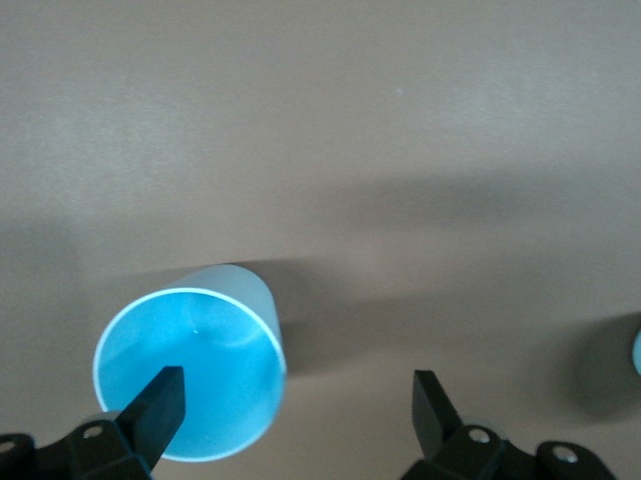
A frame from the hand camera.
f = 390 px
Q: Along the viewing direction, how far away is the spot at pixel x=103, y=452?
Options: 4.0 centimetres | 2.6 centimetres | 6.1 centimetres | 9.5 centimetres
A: 9.5 centimetres
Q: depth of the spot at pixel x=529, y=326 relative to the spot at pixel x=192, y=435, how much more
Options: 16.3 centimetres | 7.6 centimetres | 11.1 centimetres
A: 7.6 centimetres
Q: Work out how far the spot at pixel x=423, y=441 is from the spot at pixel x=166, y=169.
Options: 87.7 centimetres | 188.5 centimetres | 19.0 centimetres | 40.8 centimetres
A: 19.0 centimetres
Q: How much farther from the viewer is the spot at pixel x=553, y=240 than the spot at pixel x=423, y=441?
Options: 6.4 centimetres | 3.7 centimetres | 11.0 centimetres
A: 11.0 centimetres
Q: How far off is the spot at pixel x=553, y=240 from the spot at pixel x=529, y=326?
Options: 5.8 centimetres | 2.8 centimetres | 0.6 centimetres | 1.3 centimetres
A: 5.8 centimetres
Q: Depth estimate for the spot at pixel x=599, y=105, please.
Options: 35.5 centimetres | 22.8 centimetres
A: 22.8 centimetres
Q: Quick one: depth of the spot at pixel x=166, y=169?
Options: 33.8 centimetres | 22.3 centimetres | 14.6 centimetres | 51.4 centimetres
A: 22.3 centimetres
